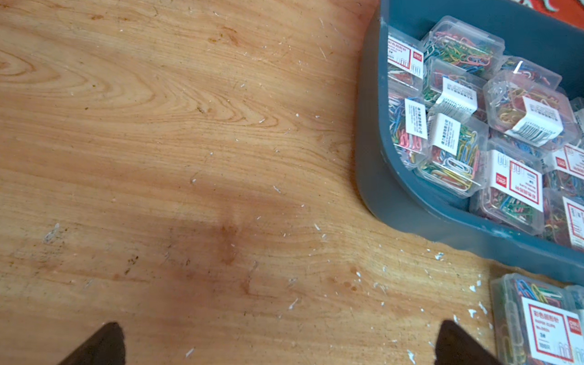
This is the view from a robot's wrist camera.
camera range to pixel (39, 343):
6 in
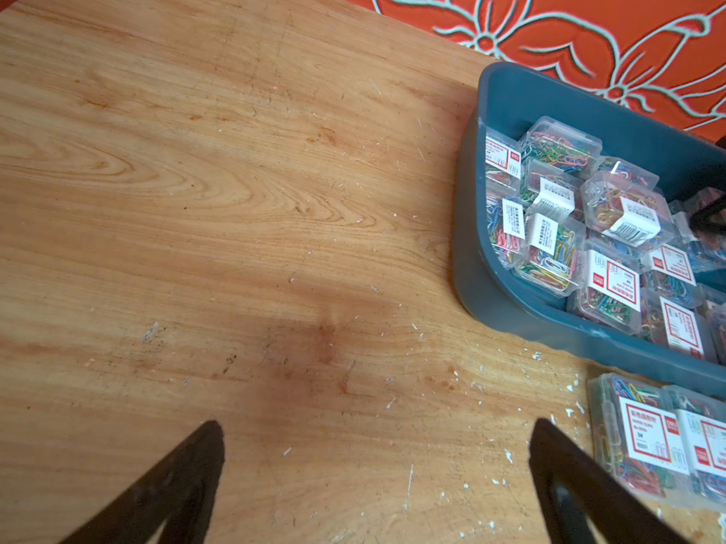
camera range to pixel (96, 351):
7 in
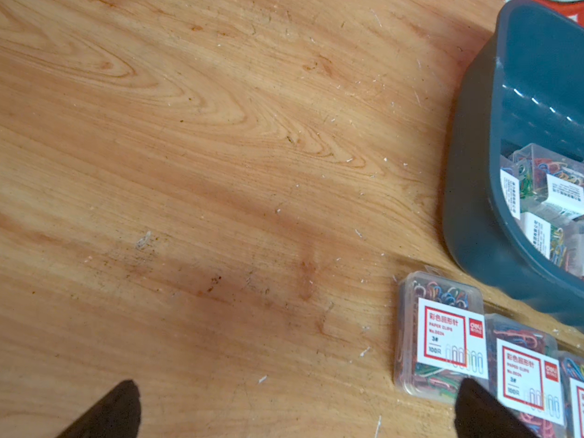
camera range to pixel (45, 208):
7 in
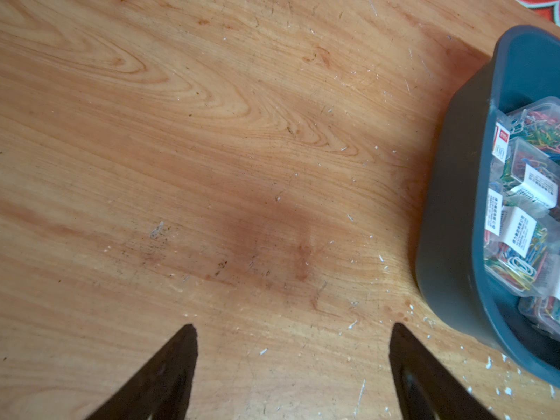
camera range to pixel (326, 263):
7 in
